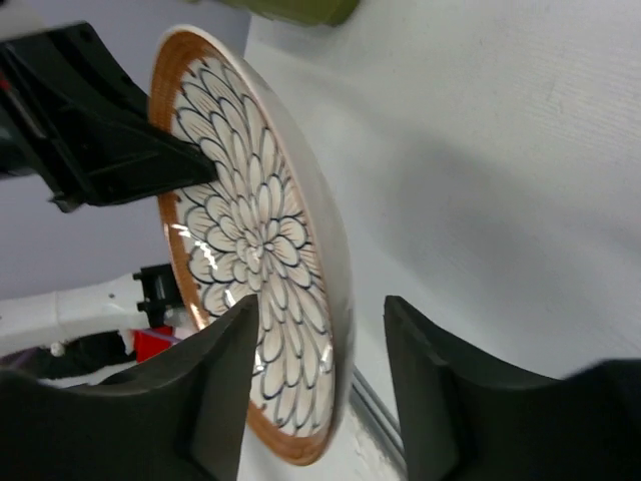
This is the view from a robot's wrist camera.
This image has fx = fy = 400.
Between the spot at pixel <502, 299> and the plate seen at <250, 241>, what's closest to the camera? The plate seen at <250, 241>
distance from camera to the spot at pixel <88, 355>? Approx. 146.8 cm
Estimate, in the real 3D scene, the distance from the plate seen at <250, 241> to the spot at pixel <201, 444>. Approx. 15.6 cm
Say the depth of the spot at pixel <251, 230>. Approx. 21.9 cm
